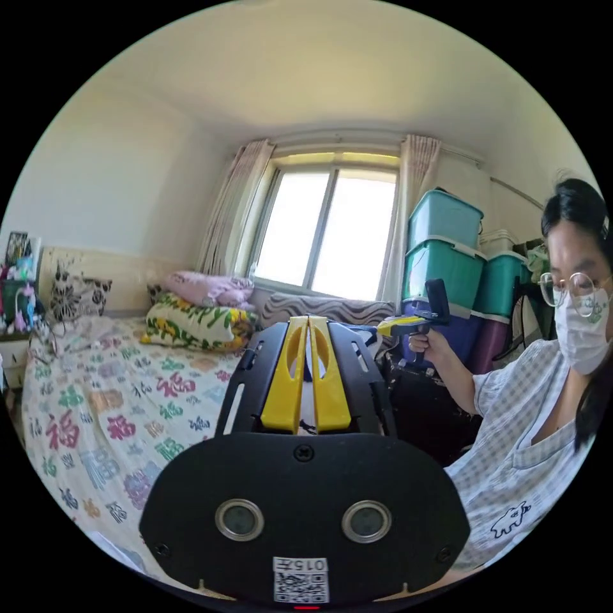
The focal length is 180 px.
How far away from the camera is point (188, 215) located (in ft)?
6.848

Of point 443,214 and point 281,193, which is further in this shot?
point 281,193

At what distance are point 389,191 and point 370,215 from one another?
0.404m

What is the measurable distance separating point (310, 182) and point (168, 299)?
2.277 metres

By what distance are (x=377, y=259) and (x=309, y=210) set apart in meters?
1.068

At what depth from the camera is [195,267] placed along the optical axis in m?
2.318

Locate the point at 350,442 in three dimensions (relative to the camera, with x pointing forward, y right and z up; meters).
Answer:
(0.049, 0.014, -0.042)

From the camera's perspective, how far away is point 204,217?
7.542ft

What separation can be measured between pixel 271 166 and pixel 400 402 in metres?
3.128

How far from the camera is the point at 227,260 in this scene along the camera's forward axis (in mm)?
2130

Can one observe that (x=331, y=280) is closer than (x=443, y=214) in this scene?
No

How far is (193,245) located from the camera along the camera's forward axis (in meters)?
2.330

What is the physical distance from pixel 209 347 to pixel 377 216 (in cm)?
223.4

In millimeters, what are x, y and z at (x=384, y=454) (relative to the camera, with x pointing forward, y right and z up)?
(44, 24, -46)

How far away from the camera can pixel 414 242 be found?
3.707ft

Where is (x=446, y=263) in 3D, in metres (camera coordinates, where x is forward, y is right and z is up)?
(0.778, 0.738, 0.266)

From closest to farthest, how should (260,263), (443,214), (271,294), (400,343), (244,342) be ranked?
(443,214), (400,343), (244,342), (271,294), (260,263)

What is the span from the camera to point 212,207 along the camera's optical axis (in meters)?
2.217

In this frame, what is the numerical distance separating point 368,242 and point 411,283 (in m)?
0.922

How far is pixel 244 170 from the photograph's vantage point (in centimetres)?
197.9

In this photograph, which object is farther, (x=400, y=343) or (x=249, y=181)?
(x=249, y=181)

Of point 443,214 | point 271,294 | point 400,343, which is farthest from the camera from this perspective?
point 271,294

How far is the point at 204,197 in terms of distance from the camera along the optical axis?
7.140 feet
